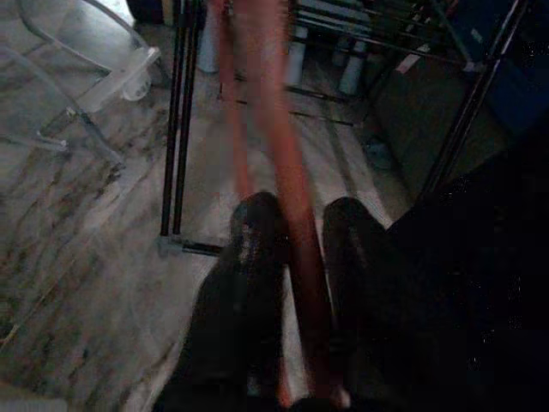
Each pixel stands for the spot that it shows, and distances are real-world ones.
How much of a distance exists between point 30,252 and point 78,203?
149 millimetres

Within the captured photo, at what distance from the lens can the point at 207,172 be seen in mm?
976

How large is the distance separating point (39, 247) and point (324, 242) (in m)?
0.855

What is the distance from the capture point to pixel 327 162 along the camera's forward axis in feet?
3.641

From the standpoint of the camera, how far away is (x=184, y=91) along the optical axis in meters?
0.617

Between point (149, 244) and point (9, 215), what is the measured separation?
0.321 meters

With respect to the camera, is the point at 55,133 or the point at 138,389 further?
the point at 55,133

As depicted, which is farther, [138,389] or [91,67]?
[91,67]

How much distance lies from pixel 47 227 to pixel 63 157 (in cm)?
21.7

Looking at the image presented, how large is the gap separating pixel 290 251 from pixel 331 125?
3.933 ft

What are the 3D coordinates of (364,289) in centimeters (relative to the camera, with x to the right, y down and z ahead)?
(1.6, 1.6, 6.4)

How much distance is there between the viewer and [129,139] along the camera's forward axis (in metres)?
0.991

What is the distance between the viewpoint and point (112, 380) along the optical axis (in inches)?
24.95

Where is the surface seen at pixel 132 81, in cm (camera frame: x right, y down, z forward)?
(-37.4, -31.3, 89.5)

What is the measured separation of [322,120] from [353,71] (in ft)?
0.788

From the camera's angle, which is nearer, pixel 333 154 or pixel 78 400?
pixel 78 400

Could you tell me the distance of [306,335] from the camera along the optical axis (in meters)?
0.080

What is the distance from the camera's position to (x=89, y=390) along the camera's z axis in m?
0.618

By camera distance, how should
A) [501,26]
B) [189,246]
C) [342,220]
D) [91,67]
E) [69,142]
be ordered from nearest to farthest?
[342,220] → [501,26] → [189,246] → [69,142] → [91,67]

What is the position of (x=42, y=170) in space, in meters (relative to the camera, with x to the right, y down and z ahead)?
(-0.595, -0.082, 0.874)

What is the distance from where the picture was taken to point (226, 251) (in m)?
0.072

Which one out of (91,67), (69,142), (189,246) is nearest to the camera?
(189,246)

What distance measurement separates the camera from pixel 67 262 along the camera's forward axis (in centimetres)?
74.8
